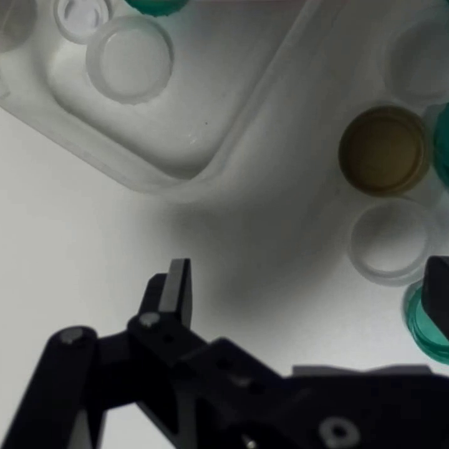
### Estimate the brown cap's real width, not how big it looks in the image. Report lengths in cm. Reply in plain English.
roughly 3.9 centimeters

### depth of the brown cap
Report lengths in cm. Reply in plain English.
Maybe 19.3 centimeters.

